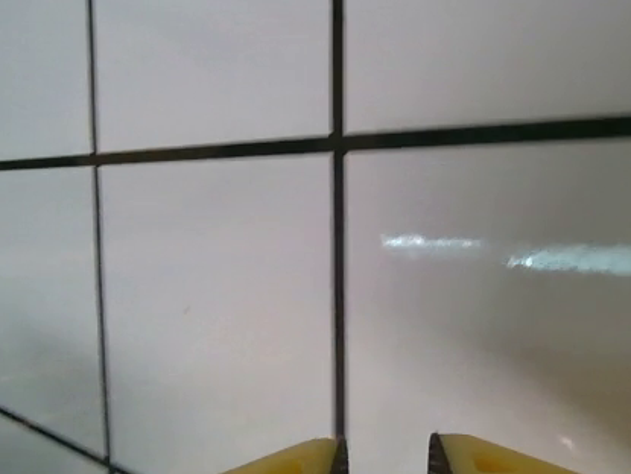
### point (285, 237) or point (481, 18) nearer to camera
point (481, 18)

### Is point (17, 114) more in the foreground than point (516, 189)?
no

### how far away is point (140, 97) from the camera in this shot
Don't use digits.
eighteen centimetres

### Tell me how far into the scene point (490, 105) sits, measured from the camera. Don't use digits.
eleven centimetres

